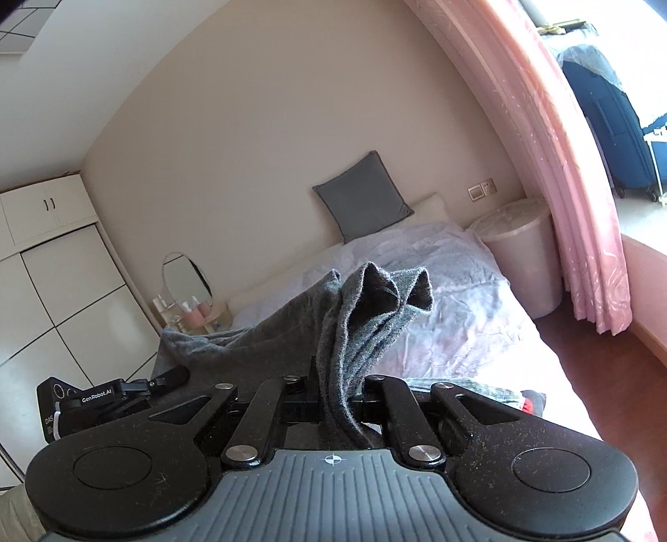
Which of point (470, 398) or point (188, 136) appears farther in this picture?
point (188, 136)

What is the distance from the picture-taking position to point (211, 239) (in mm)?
2024

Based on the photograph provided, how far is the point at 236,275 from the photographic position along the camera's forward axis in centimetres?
207.4

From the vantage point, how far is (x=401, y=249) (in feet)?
4.389

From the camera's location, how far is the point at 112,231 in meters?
2.163

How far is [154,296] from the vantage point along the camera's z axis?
2287 millimetres

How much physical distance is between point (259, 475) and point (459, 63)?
176.8 centimetres

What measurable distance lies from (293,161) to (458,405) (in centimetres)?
186.5

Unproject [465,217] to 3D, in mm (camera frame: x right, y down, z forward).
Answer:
(768, -412, 1658)

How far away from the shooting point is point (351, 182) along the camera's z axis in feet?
5.429

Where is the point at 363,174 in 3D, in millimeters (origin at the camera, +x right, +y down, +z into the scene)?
(170, -628, 1631)

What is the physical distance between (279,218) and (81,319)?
165.5 centimetres

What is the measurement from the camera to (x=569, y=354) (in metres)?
1.089

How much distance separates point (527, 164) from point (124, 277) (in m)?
2.981

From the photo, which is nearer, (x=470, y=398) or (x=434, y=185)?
(x=470, y=398)

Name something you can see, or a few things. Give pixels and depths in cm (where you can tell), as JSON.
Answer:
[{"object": "blue suitcase", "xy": [609, 117]}, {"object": "grey cushion", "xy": [363, 196], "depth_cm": 164.1}, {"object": "white bin", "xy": [525, 259], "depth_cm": 127.2}, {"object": "crumpled pale lilac cover", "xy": [459, 317], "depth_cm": 86.7}, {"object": "grey knitted garment", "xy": [367, 317]}]

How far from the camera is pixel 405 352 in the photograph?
88.1cm

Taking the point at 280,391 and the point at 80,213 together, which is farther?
the point at 80,213
